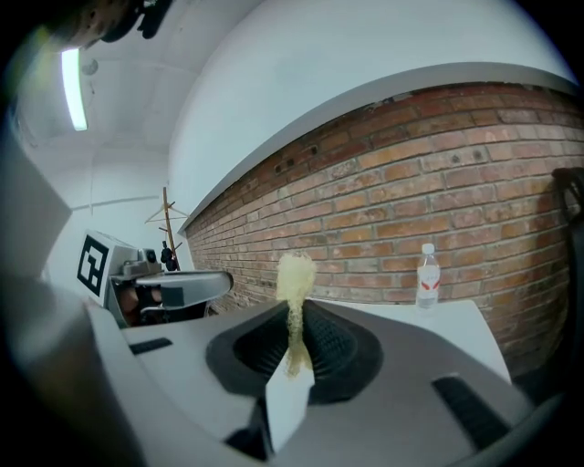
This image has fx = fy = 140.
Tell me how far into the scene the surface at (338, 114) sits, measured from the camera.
0.357 metres

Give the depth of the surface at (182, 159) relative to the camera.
1.163 metres

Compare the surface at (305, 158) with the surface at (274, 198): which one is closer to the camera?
The surface at (305, 158)

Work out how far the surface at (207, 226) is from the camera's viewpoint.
1.236 metres

